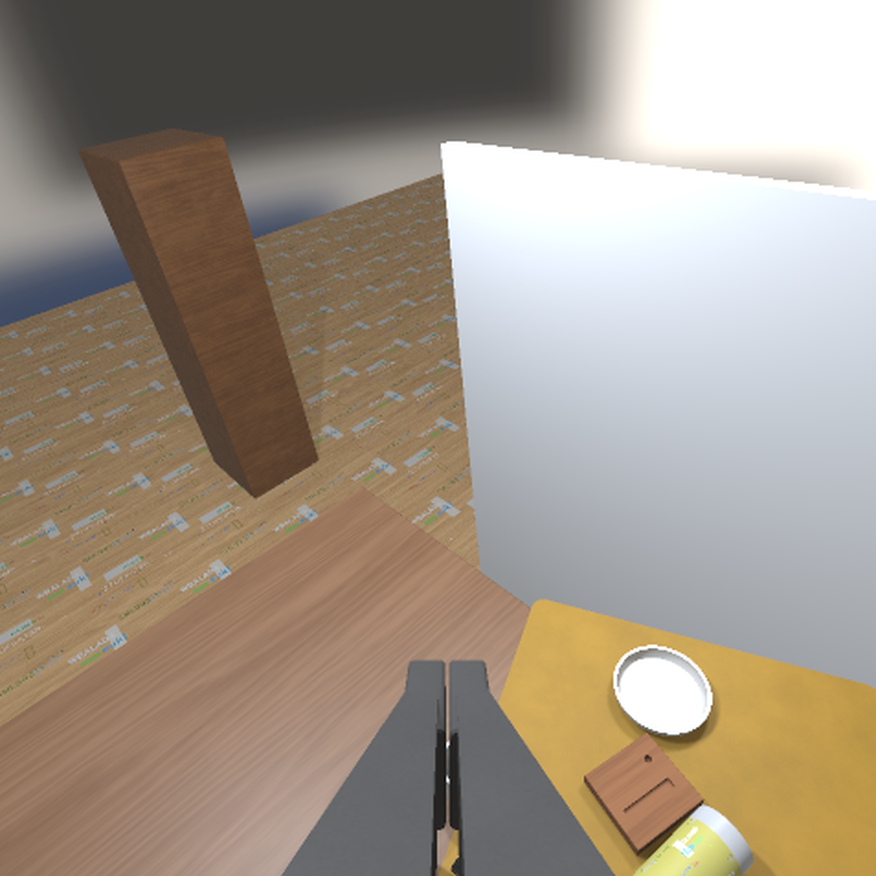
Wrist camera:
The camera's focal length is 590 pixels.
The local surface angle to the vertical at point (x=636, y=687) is 90 degrees.
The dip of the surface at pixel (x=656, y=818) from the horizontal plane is 0 degrees.
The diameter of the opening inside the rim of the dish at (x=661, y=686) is 8 cm.
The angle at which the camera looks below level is 37 degrees.
